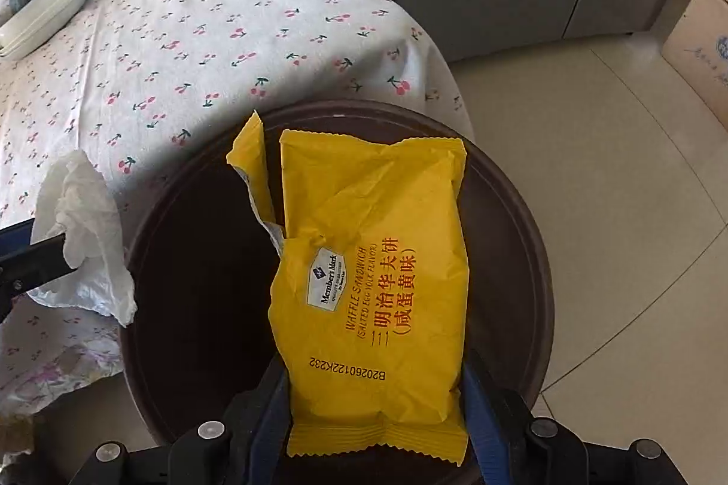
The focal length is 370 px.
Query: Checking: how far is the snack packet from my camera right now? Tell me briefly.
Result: The z-distance from the camera to the snack packet is 5.1 in.
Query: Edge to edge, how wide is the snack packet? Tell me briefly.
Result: The estimated width of the snack packet is 2.6 in.
